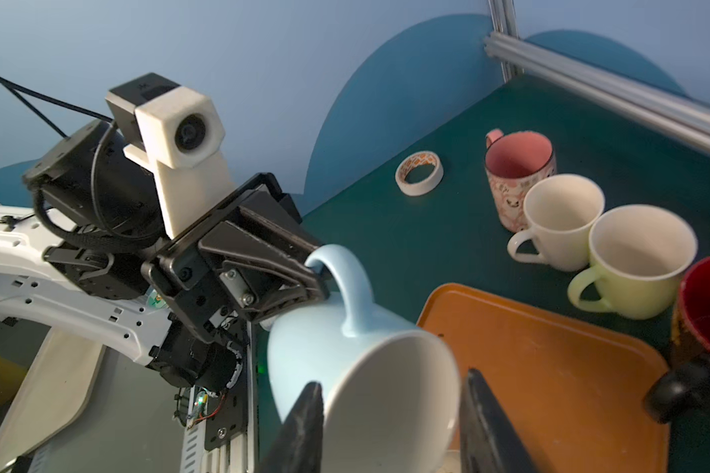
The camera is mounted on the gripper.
If this photo were turned upside down, which would then appear higher in it: the green mug seen at (x=644, y=244) or the pink mug seen at (x=520, y=156)?
Options: the pink mug | the green mug
the green mug
If this photo were mirrored left-to-right, would the green mug seen at (x=644, y=244) then appear to the right of the pink mug seen at (x=520, y=156)?
Options: yes | no
no
Taking image rows numbered from the bottom, is the row of the pink mug seen at (x=520, y=156) minus the row of the green mug seen at (x=644, y=244) negative or positive?
Options: positive | negative
positive
Always grabbing the leftmost remaining item in view, which of the pink mug seen at (x=520, y=156) or the green mug seen at (x=644, y=244) gets picked second?
Options: the pink mug | the green mug
the green mug
